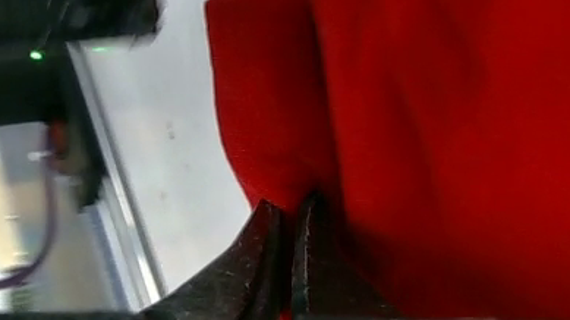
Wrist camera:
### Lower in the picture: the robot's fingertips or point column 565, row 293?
In the picture, point column 565, row 293 appears lower than the robot's fingertips.

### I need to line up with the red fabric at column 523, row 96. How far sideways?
About 0.040 meters to the right, I think.

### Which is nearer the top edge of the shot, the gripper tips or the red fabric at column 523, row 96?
The red fabric at column 523, row 96 is closer to the top edge than the gripper tips.

